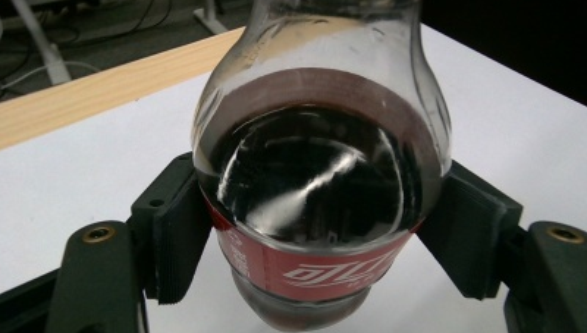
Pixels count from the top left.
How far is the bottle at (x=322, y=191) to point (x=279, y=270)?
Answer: 2.3 cm
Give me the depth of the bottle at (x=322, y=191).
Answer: 6.9 cm
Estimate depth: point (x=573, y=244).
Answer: 6.4 cm
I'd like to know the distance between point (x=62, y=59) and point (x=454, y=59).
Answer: 151.2 cm
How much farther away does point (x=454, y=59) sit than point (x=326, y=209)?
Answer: 33.4 cm
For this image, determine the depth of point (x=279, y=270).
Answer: 7.7 cm
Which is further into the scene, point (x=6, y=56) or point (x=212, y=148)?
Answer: Point (x=6, y=56)
